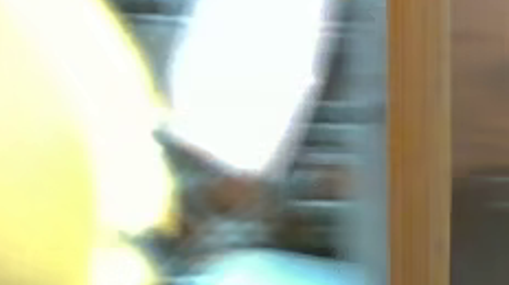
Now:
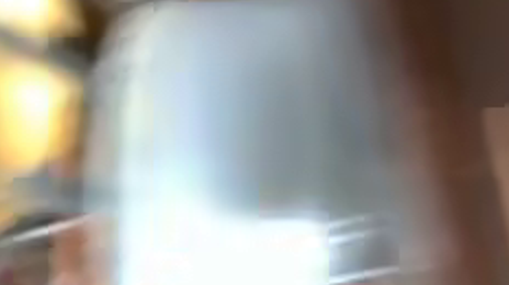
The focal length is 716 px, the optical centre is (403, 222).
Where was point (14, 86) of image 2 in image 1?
[116, 269]
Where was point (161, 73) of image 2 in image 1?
out of view
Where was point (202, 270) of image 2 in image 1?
out of view
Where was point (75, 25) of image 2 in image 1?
[170, 234]
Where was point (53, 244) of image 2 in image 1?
out of view
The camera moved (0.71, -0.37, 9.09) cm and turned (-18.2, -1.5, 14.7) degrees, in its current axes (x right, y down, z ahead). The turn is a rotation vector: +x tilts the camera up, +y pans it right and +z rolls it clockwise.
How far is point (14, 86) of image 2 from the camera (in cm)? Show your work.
Match in image 1: (116, 269)
Lens distortion: small
Without the rotation = (116, 269) rotated by (18.2, 1.5, -14.7) degrees = (126, 112)
Shift in x = 126 − 14 = 112 px
Pixels from centre = 126 − 403 = -277 px
Depth = (focal length × move right − pixels from centre × move ahead) / shift = (716 × 0.71 − (-277) × 9.09) / 112 = (508.36 − (-2517.93)) / 112 = 3026.29 / 112 = 27.0 cm
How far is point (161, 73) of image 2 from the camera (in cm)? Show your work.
Match in image 1: out of view, so can't triangulate
Estimated depth ≈ 18.0 cm
